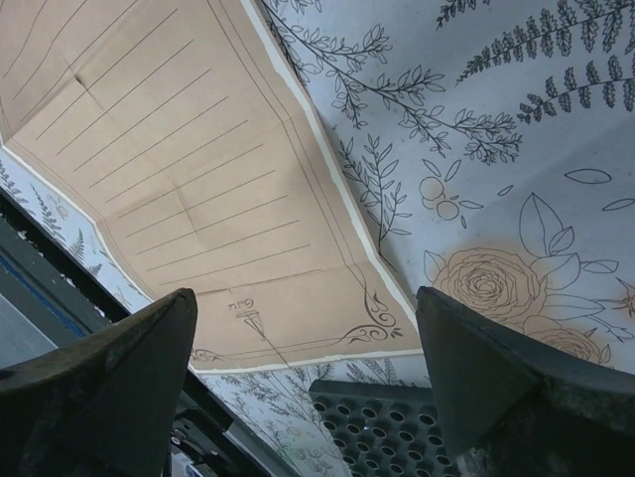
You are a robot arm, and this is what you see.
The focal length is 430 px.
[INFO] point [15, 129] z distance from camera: 0.25 m
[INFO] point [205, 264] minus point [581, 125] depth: 0.11 m
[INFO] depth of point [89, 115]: 0.22 m
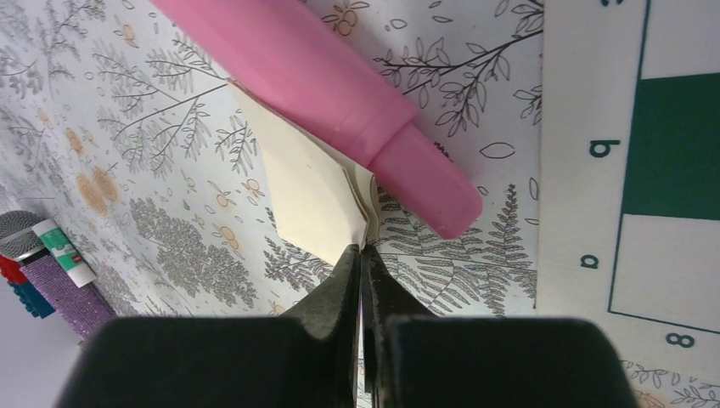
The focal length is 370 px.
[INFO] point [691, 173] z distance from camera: 0.09 m
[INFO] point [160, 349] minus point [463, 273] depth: -0.11 m
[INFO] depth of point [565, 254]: 0.12 m
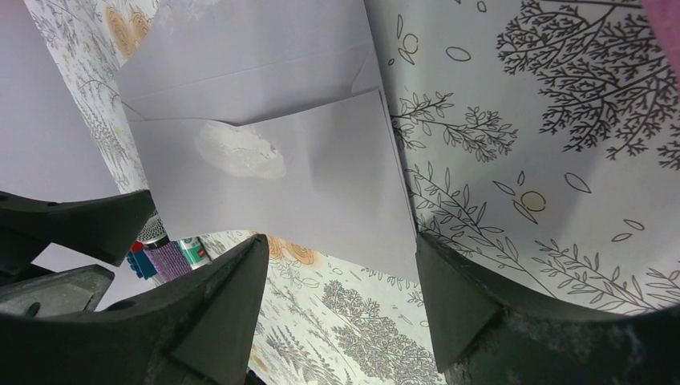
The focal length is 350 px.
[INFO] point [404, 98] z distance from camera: 0.12 m
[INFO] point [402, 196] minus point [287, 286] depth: -0.13 m
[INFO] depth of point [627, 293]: 0.10 m
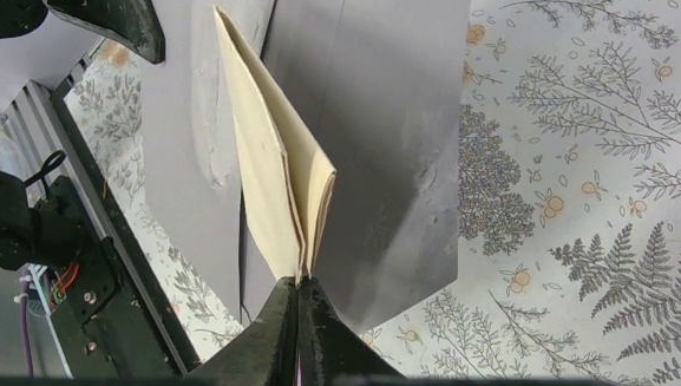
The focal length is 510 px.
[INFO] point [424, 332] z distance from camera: 0.40 m
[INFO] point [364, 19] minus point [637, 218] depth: -0.23 m
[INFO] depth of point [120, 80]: 0.65 m
